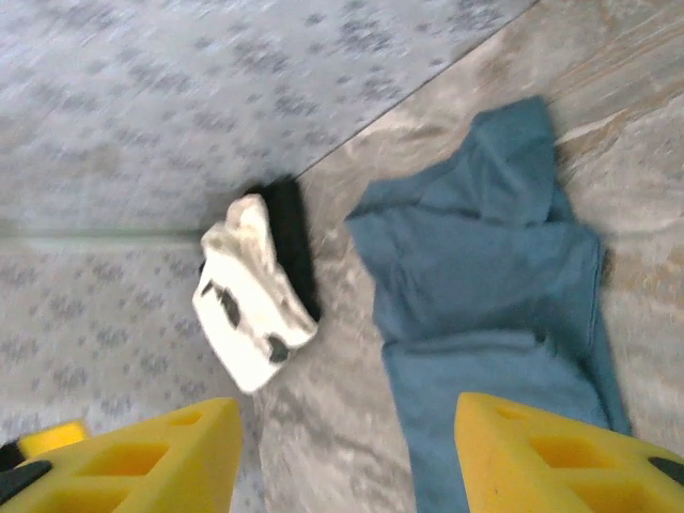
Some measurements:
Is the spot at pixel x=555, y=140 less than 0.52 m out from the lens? Yes
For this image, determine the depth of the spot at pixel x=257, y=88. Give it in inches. 14.9 in
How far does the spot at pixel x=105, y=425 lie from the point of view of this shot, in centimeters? 69.5 cm
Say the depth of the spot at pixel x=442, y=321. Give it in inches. 15.0 in
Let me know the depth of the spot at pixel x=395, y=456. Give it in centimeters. 46.3 cm
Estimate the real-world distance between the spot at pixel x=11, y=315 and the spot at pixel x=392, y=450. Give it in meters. 0.622 m
